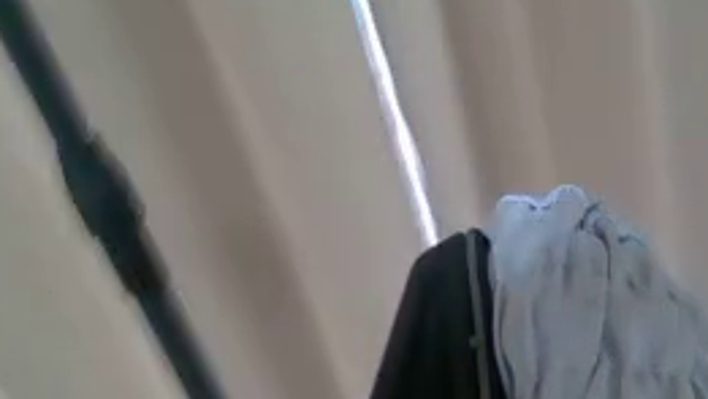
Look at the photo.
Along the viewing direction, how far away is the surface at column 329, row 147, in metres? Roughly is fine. 0.68
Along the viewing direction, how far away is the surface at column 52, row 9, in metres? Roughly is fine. 0.61
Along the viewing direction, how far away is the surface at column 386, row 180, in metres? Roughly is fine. 0.67
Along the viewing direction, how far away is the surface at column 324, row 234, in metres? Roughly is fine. 0.74
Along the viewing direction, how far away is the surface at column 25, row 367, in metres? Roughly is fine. 0.78
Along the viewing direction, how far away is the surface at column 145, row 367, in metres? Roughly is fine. 0.80
